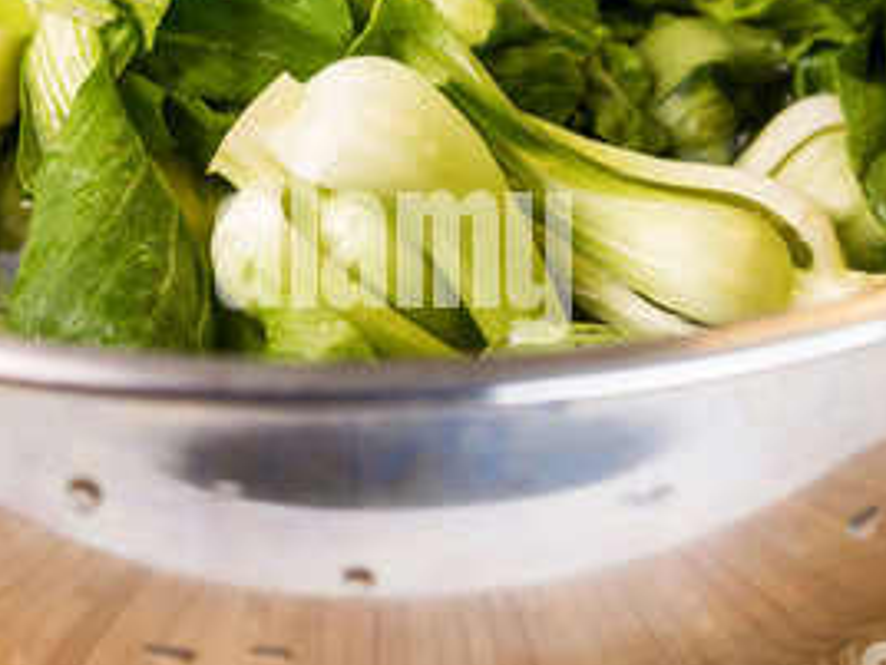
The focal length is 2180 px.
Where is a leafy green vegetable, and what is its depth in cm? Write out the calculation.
Location: (633, 196)
Opposite edges: (362, 38), (857, 289)
Size in the image = sqrt((857 - 362)^2 + (289 - 38)^2) = 555 px
Real size ≈ 11.5 cm
Distance from the camera = focal length * real size / size in the image = 2180 * 11.5 / 555 = 45.2 cm
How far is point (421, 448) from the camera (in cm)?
34.4
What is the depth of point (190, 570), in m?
0.372
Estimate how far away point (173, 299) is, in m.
0.416
